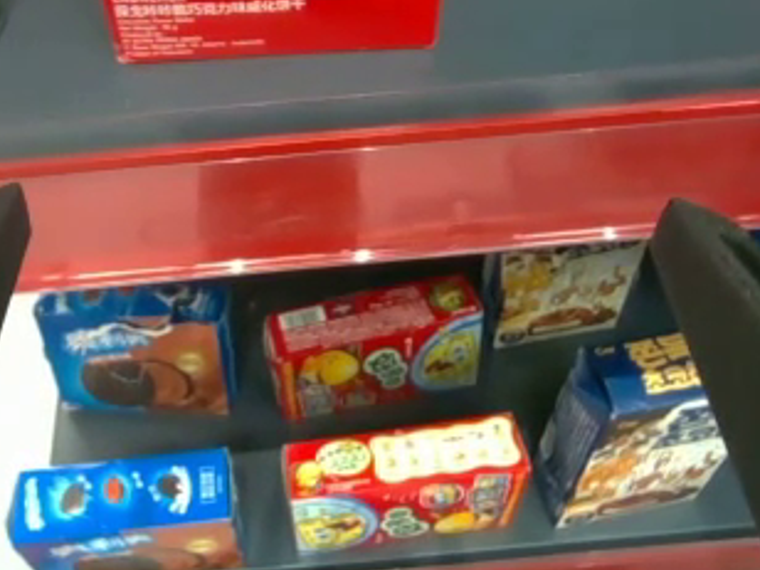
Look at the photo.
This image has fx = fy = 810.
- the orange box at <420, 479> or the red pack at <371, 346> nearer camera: The orange box
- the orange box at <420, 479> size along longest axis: 14.3 centimetres
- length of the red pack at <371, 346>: 14.7 centimetres
